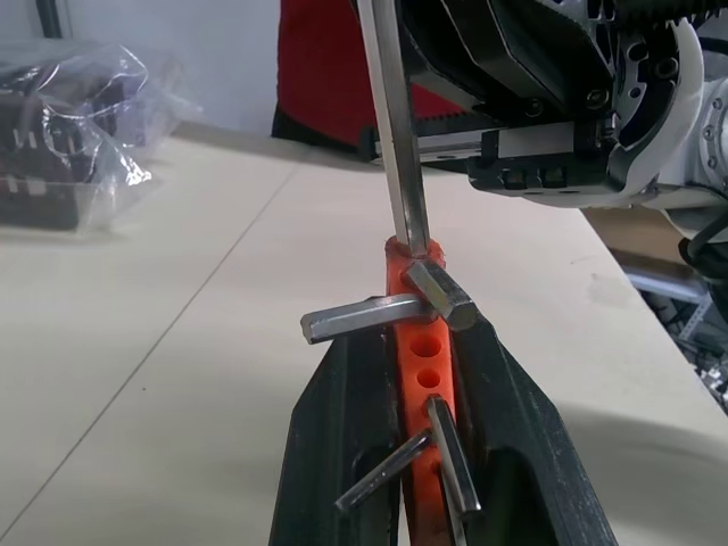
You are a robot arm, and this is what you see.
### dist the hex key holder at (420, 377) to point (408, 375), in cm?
0.2 cm or so.

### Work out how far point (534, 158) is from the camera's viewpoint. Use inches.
About 4.4 in.

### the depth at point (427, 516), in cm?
Roughly 6.3 cm from the viewpoint.

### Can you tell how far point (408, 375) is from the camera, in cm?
It's 6.9 cm away.

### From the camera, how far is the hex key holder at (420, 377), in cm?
7.0 cm, roughly.

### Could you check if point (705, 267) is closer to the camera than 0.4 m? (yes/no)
Yes

